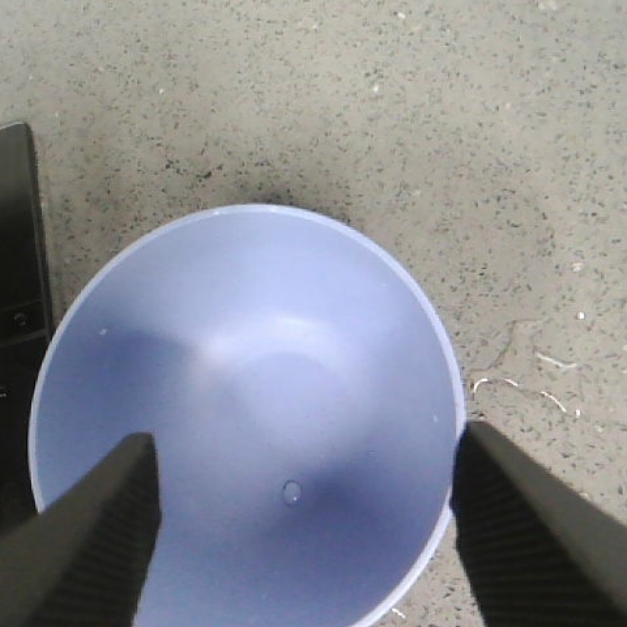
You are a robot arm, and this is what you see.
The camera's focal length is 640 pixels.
- Which direction and how far sideways to align the fingertips with the light blue bowl located at x=254, y=333? Use millimeters. A rough figure will do. Answer in JSON. Use signs: + is right.
- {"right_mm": -23}
- What's the distance from my viewpoint to the light blue bowl located at x=254, y=333? Use millimeters. A rough figure will do. Answer in JSON.
- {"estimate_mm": 286}
